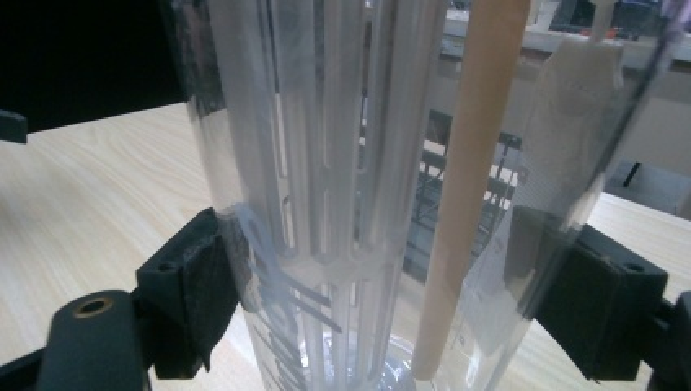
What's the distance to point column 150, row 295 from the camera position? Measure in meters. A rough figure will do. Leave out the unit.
0.06
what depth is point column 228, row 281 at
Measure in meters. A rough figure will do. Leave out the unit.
0.08
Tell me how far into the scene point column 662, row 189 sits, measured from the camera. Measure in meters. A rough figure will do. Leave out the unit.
1.80
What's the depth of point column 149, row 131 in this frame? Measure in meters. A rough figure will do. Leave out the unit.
0.47
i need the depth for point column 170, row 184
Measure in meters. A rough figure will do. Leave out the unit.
0.37
